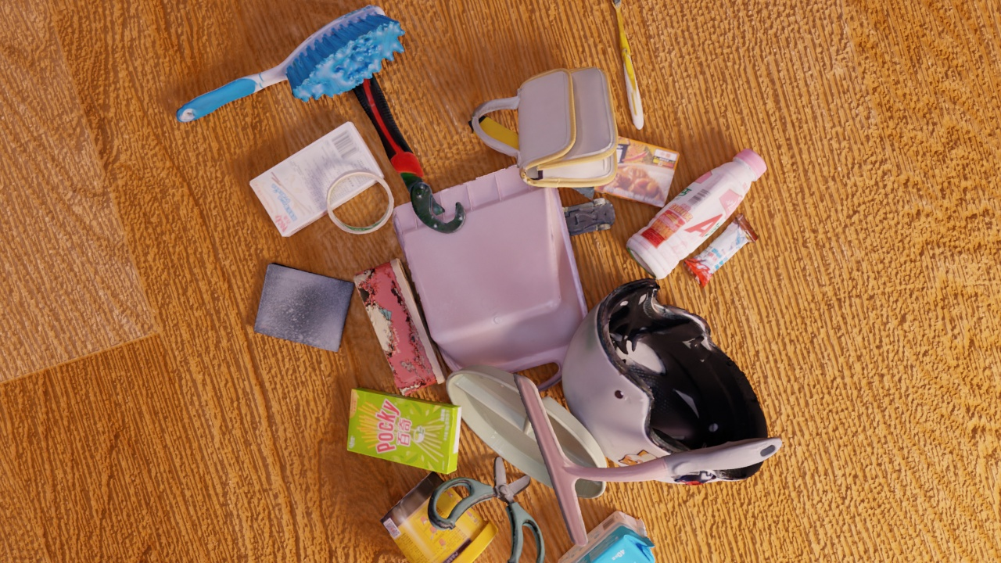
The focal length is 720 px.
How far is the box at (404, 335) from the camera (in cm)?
92.1
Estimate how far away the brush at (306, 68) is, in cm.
92.4
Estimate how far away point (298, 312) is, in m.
0.953
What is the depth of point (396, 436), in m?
0.920
